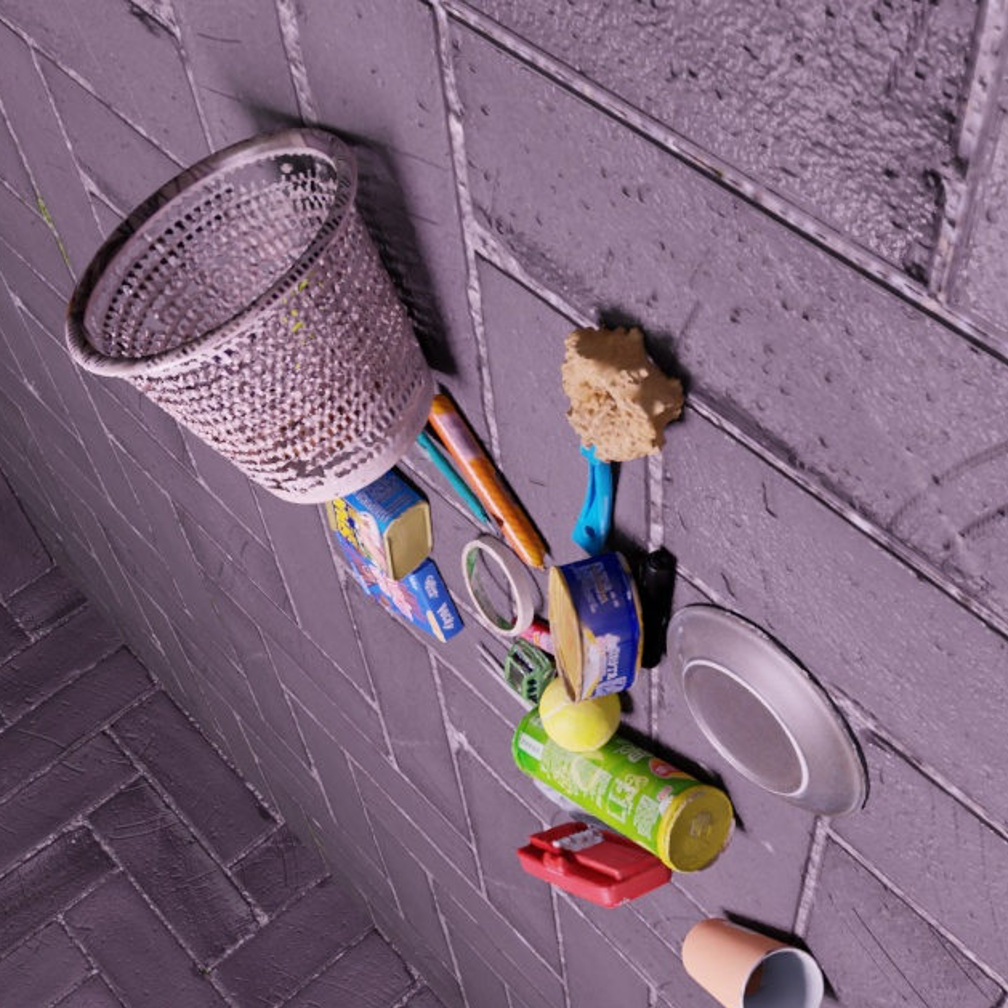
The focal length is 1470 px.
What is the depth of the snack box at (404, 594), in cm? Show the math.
Opposite edges: (333, 546), (461, 615)
Actual size across the view ≈ 14.1 cm
Apparent size = √((461 − 333)² + (615 − 546)²) = 145 px
Distance = focal length × actual size / apparent size = 1470 × 14.1 / 145 = 142.9 cm
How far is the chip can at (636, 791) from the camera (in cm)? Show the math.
Opposite edges: (513, 732), (726, 846)
Actual size across the view ≈ 19.9 cm
Apparent size = √((726 − 513)² + (846 − 732)²) = 242 px
Distance = focal length × actual size / apparent size = 1470 × 19.9 / 242 = 120.9 cm
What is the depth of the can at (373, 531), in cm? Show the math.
Opposite edges: (365, 486), (410, 572)
Actual size across the view ≈ 8.6 cm
Apparent size = √((410 − 365)² + (572 − 486)²) = 97 px
Distance = focal length × actual size / apparent size = 1470 × 8.6 / 97 = 130.3 cm
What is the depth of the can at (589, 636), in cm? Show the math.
Opposite edges: (584, 559), (605, 696)
Actual size across the view ≈ 9.9 cm
Apparent size = √((605 − 584)² + (696 − 559)²) = 139 px
Distance = focal length × actual size / apparent size = 1470 × 9.9 / 139 = 104.7 cm
